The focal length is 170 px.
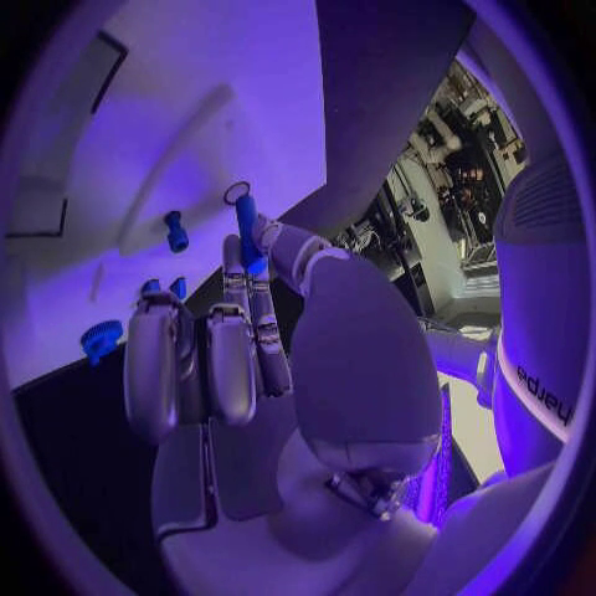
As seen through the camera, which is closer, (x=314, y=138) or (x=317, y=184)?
(x=314, y=138)

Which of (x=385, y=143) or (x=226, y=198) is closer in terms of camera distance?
(x=226, y=198)

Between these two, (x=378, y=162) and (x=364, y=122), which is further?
(x=378, y=162)

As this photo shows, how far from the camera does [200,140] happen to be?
66mm

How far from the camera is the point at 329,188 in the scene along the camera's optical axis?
225 mm

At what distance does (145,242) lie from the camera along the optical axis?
0.305 feet

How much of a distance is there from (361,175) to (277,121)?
21.3 centimetres

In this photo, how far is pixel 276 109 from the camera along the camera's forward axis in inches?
3.03

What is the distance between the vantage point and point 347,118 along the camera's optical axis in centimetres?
11.2

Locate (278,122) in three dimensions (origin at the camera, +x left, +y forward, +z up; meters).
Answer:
(0.010, 0.086, 0.091)

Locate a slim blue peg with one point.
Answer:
[247, 229]

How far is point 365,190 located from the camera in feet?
1.057

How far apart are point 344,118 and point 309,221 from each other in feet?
0.652

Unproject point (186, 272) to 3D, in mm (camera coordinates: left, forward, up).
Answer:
(129, 177, 24)

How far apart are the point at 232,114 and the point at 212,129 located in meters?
0.012

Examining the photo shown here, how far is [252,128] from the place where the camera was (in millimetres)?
81

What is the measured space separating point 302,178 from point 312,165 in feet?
0.053

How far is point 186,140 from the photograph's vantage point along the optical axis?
0.198 feet
